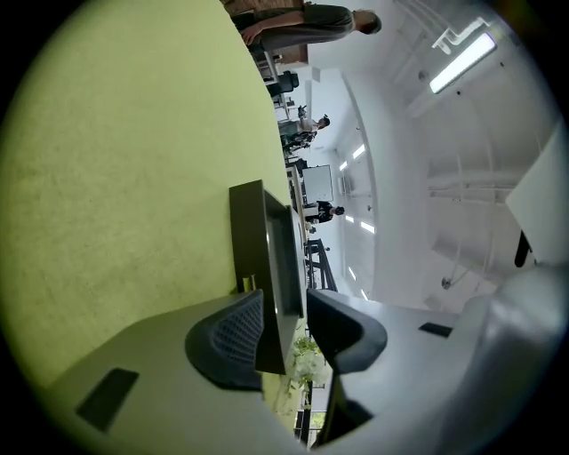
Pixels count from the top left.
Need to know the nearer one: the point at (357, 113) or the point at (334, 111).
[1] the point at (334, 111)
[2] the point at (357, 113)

[2]

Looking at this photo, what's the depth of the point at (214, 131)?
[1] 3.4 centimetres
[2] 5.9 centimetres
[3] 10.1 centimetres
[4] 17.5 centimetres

[3]

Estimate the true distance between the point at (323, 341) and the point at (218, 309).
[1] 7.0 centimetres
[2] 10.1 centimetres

[1]

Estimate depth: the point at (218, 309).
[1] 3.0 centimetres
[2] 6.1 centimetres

[2]

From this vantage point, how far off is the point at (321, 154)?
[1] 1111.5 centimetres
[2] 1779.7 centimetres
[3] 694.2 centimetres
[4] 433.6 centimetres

[4]

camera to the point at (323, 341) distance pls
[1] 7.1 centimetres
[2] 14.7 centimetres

[1]

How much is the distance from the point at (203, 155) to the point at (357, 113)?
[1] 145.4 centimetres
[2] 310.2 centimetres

[2]

